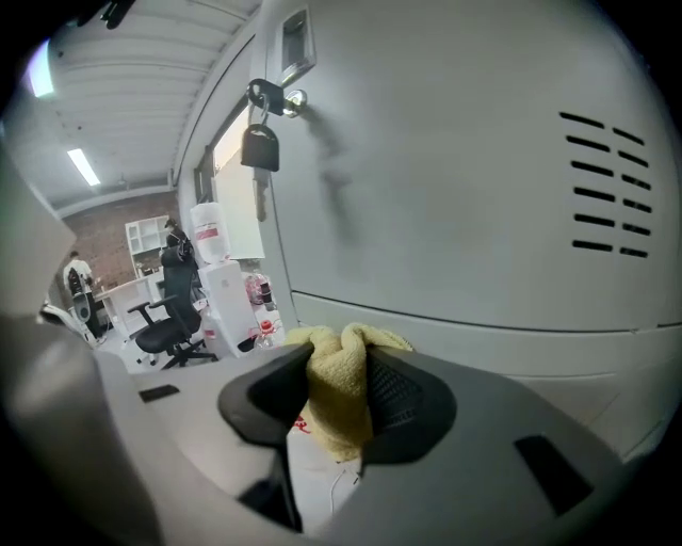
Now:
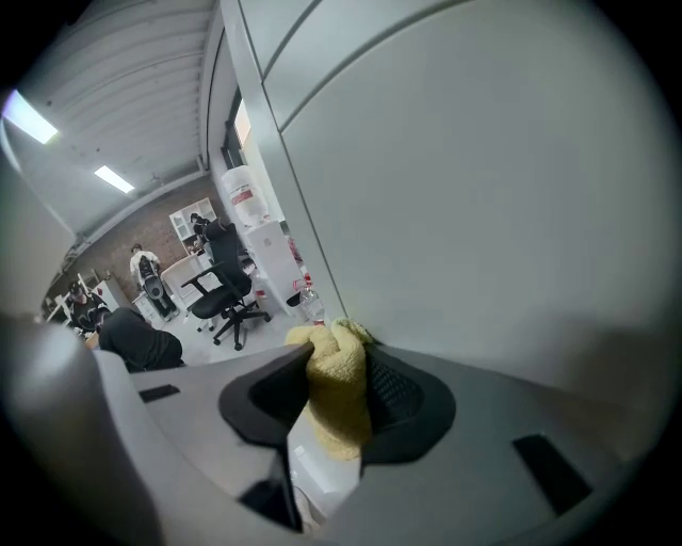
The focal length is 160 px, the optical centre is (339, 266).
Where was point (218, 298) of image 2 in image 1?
[168, 334]
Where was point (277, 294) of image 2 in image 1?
[228, 337]
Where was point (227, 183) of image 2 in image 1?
[195, 216]
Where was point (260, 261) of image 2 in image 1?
[214, 301]
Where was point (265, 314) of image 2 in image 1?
[213, 355]
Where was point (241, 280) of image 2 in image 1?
[190, 316]
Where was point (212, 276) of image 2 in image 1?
[161, 308]
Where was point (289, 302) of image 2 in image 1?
[240, 346]
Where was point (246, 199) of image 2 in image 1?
[211, 237]
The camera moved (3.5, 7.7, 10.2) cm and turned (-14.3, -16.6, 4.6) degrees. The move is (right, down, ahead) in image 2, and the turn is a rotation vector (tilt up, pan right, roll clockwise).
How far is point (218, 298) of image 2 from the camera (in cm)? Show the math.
In image 1: (168, 334)
Lens distortion: too large to triangulate
Depth: about 119.2 cm
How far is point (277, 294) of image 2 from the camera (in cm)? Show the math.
In image 1: (228, 337)
Lens distortion: too large to triangulate
Depth: about 136.7 cm
